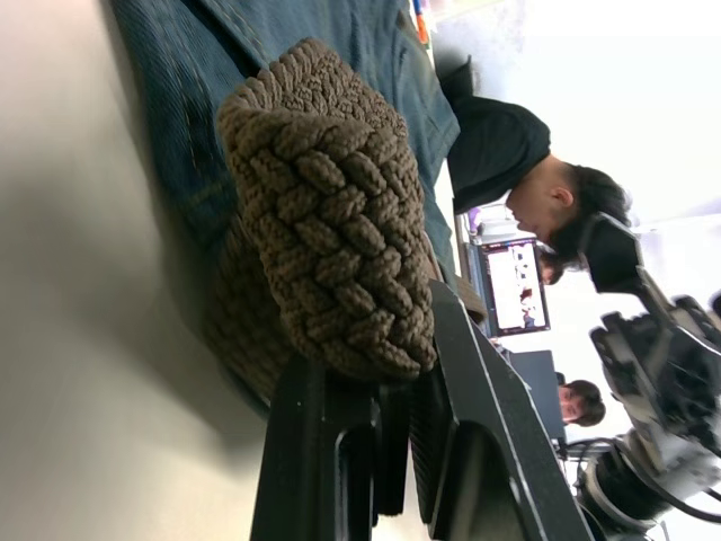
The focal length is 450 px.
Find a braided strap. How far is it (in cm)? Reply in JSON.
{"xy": [321, 162], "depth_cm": 5.7}
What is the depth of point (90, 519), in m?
0.08
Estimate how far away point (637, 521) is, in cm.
31.3
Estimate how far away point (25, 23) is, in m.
0.08
